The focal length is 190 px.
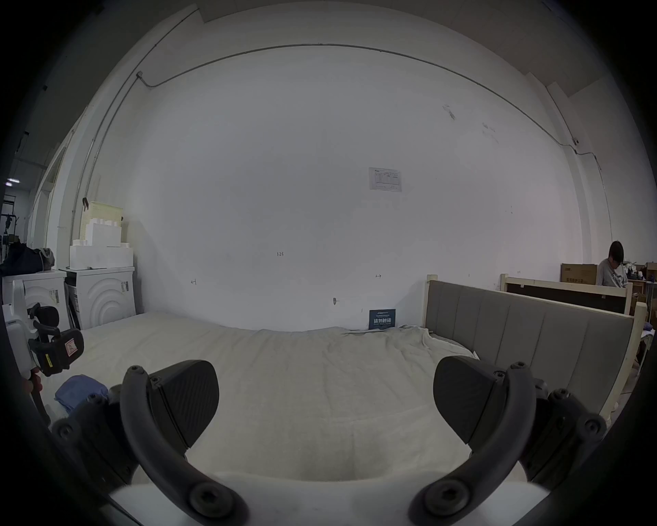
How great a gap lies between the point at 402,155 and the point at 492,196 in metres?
0.904

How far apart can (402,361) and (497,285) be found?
126.4 centimetres

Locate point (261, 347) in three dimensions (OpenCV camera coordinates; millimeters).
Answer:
(-326, 401, 847)

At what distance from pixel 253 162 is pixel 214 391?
139.8 cm

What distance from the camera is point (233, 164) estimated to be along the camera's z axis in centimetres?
115.0

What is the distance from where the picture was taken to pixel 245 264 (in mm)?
1166

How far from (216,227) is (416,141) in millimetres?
1578

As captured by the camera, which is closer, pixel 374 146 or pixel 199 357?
pixel 199 357

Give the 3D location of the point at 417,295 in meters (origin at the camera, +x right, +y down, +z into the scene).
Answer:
(0.592, 0.210, 1.209)

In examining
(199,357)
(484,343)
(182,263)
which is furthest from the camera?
(182,263)

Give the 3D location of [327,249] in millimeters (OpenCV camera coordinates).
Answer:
(-6, -89, 1186)

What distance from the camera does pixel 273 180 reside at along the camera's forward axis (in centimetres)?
116.5

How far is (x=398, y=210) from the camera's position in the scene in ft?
3.938

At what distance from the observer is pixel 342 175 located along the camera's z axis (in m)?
1.183

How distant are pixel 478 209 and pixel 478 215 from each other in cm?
5.1

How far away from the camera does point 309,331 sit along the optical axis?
112.5cm

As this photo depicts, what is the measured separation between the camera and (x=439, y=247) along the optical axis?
1.212m

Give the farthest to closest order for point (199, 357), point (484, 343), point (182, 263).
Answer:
point (182, 263)
point (199, 357)
point (484, 343)

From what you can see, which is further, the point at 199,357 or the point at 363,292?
the point at 363,292

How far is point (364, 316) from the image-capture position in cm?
119.8

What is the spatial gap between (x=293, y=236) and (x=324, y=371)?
2.606 ft

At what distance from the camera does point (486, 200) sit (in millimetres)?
1218
